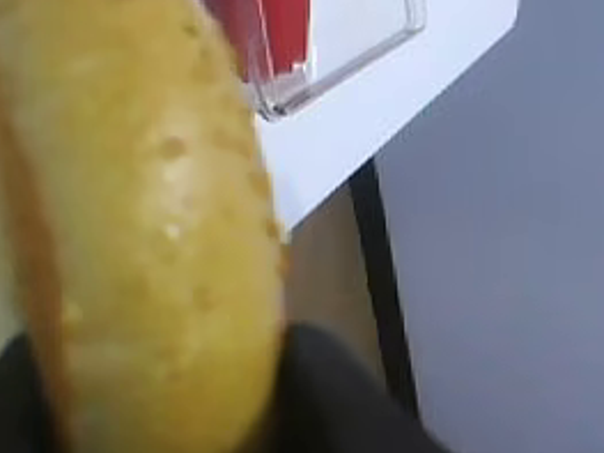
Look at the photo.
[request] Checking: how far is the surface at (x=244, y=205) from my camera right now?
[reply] The camera is 10cm from the surface at (x=244, y=205).
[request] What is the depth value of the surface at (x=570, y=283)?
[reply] Depth: 238cm.
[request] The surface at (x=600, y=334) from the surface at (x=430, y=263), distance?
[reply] Just about 37cm.
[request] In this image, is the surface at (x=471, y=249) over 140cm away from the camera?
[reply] Yes
